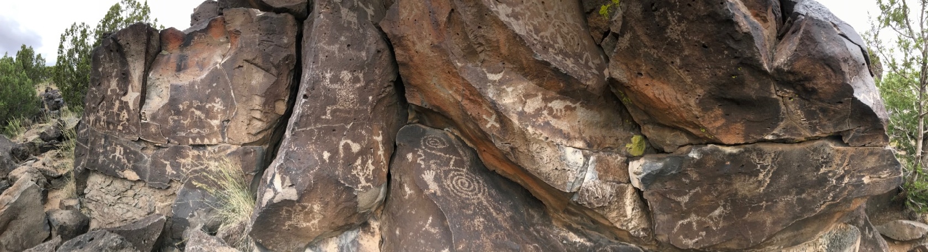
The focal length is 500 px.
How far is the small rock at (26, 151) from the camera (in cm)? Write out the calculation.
Opposite edges: (9, 153), (38, 148)
True size: about 32.6 cm
Size in the image = sqrt((38 - 9)^2 + (153 - 148)^2) = 29 px
Depth = focal length * true size / size in the image = 500 * 32.6 / 29 = 562.1 cm
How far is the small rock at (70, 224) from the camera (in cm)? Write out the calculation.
Opposite edges: (48, 220), (89, 220)
True size: about 35.2 cm
Size in the image = 89 - 48 = 41 px
Depth = focal length * true size / size in the image = 500 * 35.2 / 41 = 429.3 cm
